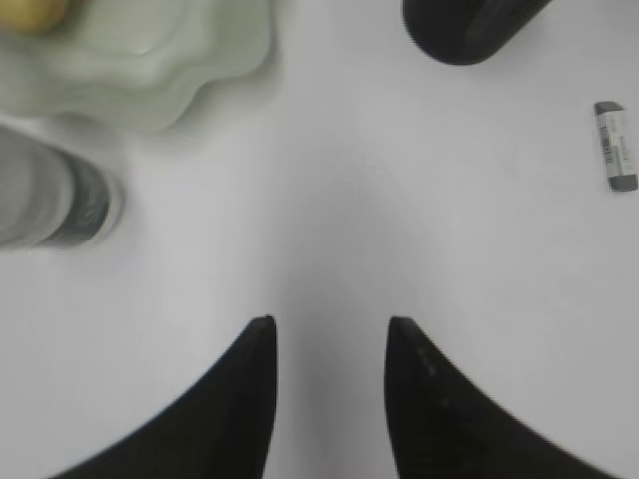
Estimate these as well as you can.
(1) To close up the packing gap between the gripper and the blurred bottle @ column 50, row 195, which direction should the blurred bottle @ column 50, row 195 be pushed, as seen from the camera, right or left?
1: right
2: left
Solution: 1
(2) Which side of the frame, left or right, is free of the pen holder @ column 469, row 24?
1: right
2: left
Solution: 2
